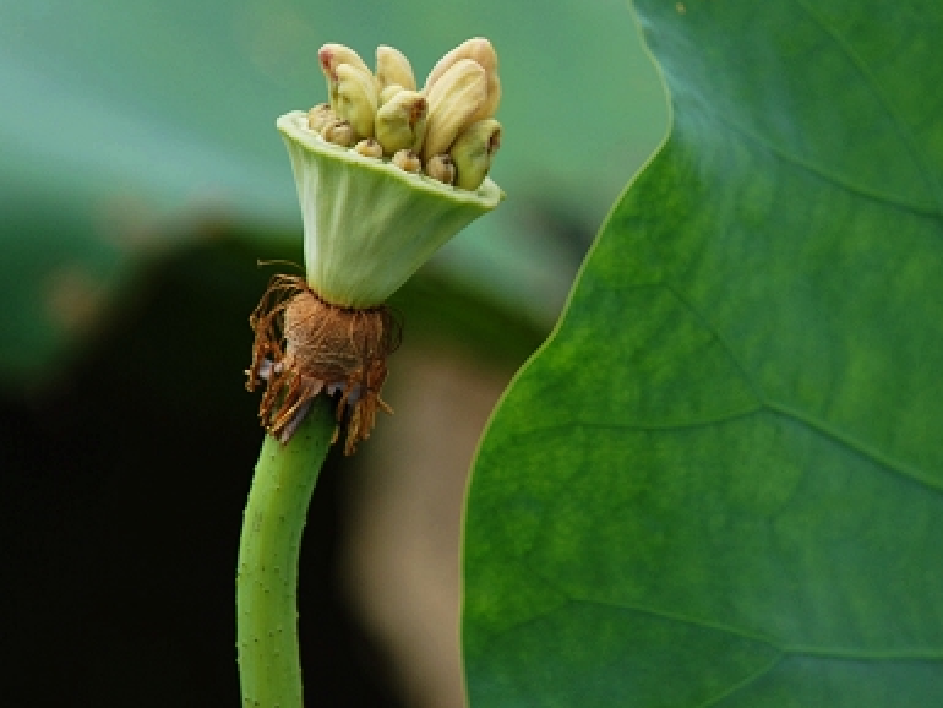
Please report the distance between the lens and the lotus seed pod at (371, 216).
53.3 cm
